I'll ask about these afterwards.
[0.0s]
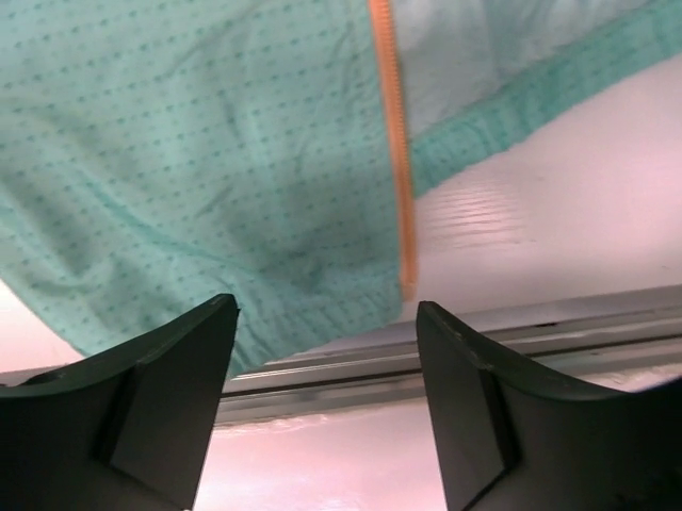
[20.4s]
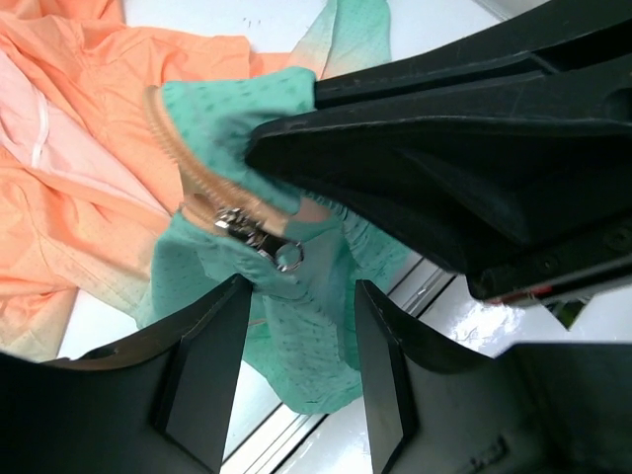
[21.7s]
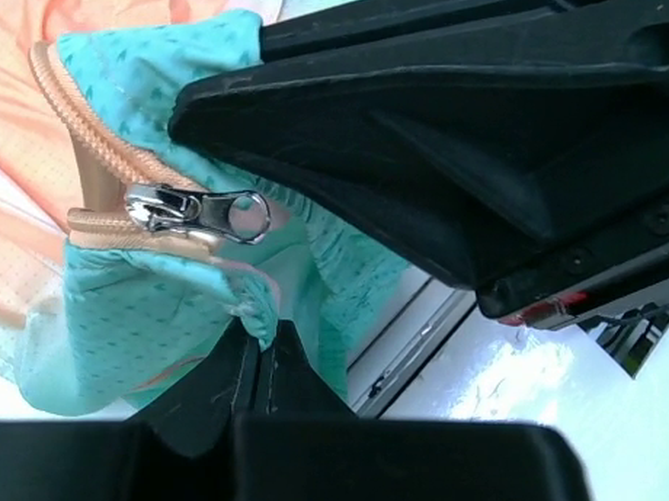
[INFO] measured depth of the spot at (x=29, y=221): 42cm
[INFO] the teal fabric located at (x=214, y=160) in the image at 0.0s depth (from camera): 16cm
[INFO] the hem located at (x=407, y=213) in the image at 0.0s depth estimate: 17cm
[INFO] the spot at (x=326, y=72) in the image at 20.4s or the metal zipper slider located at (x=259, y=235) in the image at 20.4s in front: the metal zipper slider located at (x=259, y=235) in the image at 20.4s
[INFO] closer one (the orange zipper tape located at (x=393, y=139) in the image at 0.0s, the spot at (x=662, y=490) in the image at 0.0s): the spot at (x=662, y=490) in the image at 0.0s
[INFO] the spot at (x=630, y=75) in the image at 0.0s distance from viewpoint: 15cm
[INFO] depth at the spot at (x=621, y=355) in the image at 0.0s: 21cm
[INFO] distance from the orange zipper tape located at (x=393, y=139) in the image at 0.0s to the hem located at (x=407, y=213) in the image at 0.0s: 3cm
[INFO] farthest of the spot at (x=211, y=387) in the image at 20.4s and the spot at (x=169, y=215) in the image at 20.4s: the spot at (x=169, y=215) in the image at 20.4s
